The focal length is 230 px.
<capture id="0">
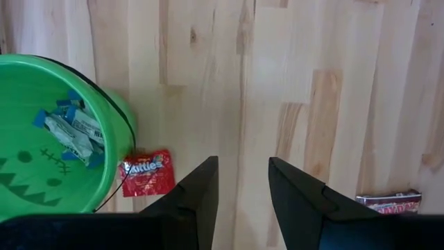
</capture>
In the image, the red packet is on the left.
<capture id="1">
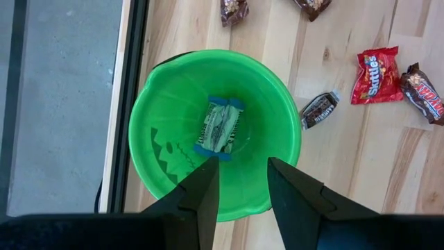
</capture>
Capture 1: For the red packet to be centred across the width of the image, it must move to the left.
